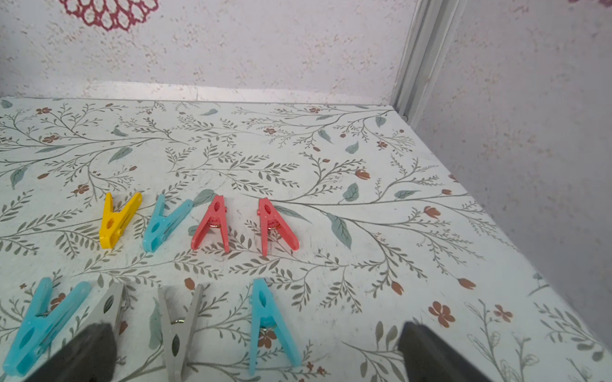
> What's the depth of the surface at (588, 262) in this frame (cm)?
32.1 centimeters
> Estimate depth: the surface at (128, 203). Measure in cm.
24.7 centimeters
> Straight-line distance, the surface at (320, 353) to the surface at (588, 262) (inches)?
10.5 inches
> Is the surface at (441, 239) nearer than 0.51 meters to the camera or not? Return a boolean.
true
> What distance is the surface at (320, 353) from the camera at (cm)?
20.5 centimeters
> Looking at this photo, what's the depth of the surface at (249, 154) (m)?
0.349 meters
